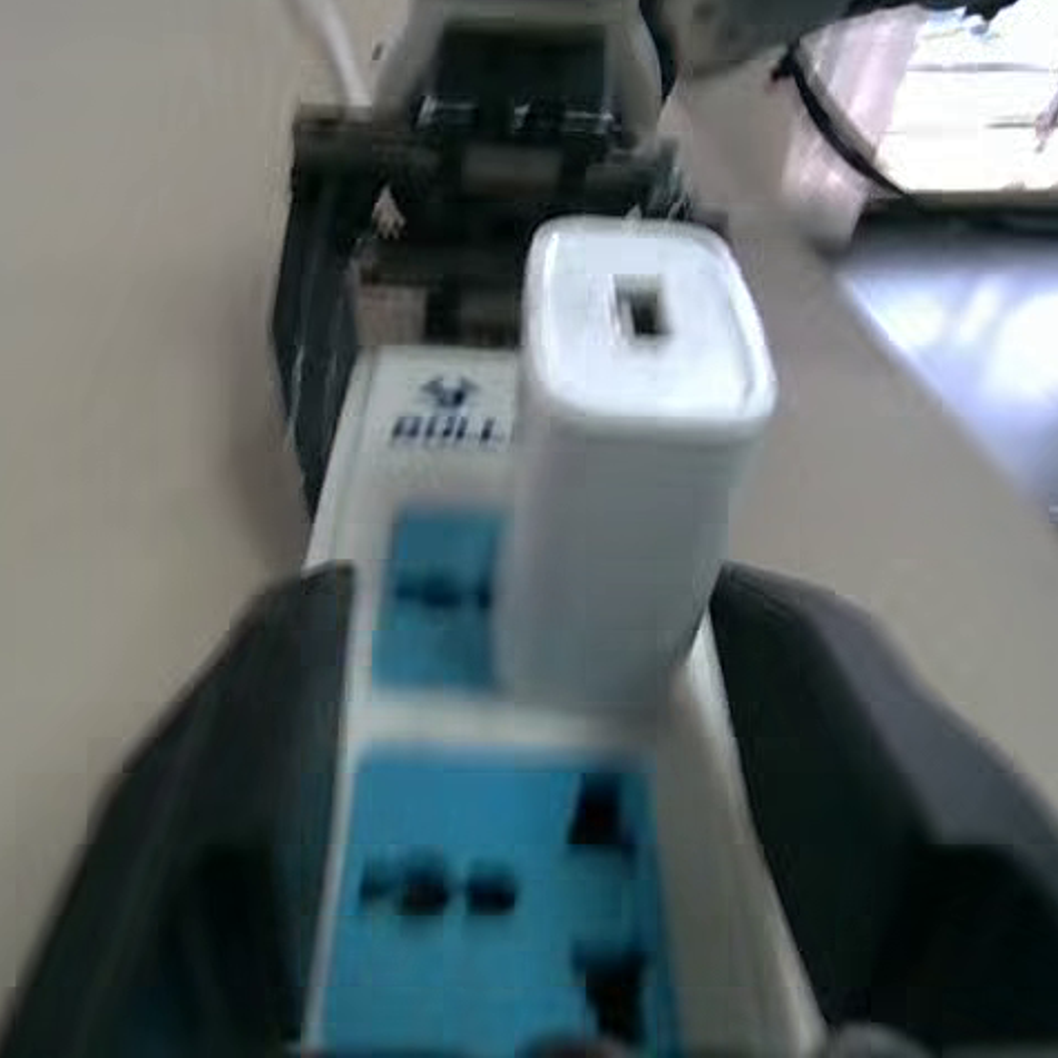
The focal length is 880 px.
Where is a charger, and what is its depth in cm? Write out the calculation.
Pixel: (620, 500)
Endpoints: (516, 451), (738, 472)
Span in pixels = √((738 - 516)² + (472 - 451)²) = 223 px
Physical span ≈ 2.1 cm
Depth = focal length · physical span / span in pixels = 880 · 2.1 / 223 = 8.3 cm
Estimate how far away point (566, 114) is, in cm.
17.0
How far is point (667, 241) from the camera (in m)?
0.105
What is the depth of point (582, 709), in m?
0.105
